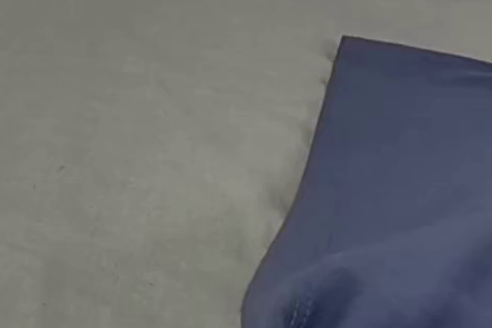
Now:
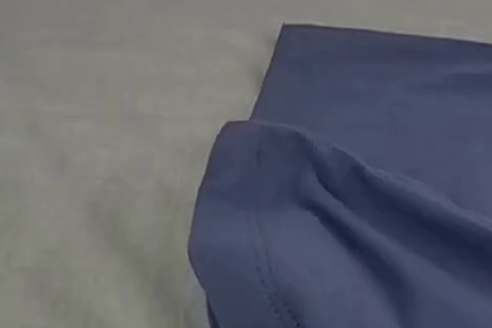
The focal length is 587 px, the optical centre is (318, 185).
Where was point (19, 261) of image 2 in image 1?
[171, 152]
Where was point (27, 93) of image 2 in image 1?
[160, 62]
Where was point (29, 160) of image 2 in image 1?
[170, 100]
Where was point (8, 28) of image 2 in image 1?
[134, 18]
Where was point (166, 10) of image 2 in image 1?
[259, 28]
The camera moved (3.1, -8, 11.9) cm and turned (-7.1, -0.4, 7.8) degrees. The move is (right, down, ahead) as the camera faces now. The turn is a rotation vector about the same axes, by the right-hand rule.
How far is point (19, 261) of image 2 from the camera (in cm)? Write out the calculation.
Match in image 1: (171, 152)
Lens distortion: too large to triangulate
Depth ≈ 21.5 cm
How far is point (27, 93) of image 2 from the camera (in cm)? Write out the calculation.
Match in image 1: (160, 62)
Lens distortion: too large to triangulate
Depth ≈ 30.9 cm
